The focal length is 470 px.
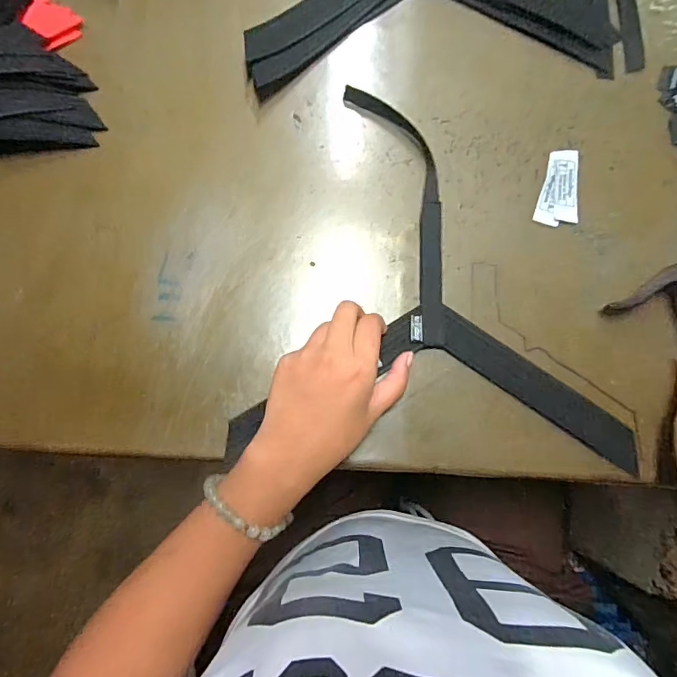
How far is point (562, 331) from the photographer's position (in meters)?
0.383

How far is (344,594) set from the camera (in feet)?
0.861

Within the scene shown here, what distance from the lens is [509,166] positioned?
405mm

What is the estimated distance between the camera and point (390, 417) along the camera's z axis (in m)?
0.361

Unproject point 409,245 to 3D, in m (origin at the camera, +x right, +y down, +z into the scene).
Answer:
(0.059, -0.077, 0.389)

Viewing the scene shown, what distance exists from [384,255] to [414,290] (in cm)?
3.8

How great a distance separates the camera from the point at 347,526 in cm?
40.8

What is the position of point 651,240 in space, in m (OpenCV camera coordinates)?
(0.264, -0.082, 0.397)

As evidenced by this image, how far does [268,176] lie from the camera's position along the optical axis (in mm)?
395

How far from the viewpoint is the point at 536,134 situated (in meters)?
0.411

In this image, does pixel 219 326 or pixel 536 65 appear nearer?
pixel 219 326

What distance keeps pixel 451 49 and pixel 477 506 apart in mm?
441

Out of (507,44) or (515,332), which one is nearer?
(515,332)

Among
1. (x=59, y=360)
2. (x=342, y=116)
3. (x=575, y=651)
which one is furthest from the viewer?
(x=342, y=116)

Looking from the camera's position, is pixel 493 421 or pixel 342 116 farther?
pixel 342 116

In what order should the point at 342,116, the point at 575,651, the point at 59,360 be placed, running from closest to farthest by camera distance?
the point at 575,651 → the point at 59,360 → the point at 342,116

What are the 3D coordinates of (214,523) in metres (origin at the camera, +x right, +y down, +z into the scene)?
(-0.081, 0.121, 0.308)

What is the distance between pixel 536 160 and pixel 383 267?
16.7 centimetres

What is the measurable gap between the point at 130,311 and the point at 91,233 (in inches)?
2.78

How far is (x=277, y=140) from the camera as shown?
1.313 feet

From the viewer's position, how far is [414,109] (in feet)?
1.338

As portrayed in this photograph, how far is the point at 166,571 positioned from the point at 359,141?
1.170 ft

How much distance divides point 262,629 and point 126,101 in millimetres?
408
